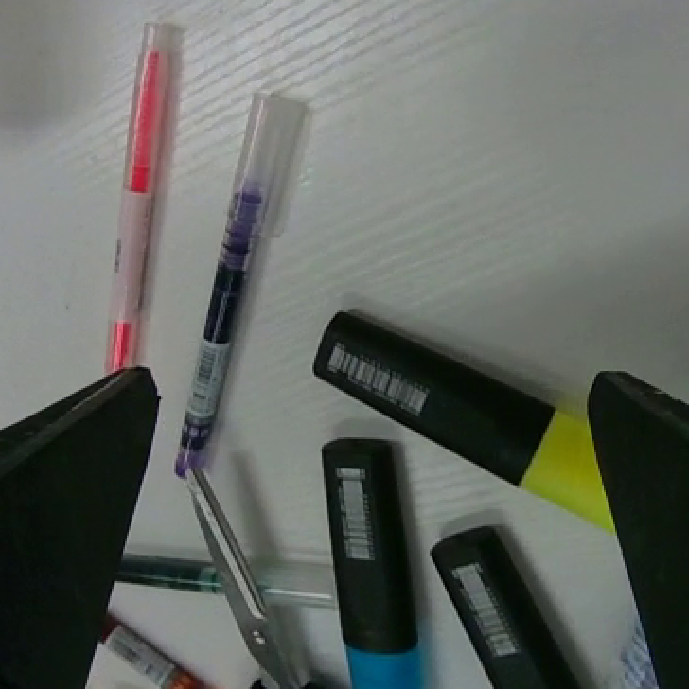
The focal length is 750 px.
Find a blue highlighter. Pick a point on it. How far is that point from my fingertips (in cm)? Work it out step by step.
Where the fingertips would meet: pixel (368, 387), depth ~ 14.9 cm
Blue highlighter: pixel (371, 570), depth ~ 24.6 cm
Forward = object depth - fingertip depth = 24.6 - 14.9 = 9.7 cm
Right of the fingertips ~ 0.1 cm
Down from the fingertips ~ 7.5 cm
Straight-line distance = sqrt(forward**2 + right**2 + down**2) = sqrt(9.7**2 + 0.1**2 + 7.5**2) = 12.3 cm
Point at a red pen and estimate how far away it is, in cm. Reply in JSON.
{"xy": [154, 76], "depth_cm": 24.1}
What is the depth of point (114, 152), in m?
0.255
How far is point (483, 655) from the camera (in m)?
0.241
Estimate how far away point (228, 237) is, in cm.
24.1
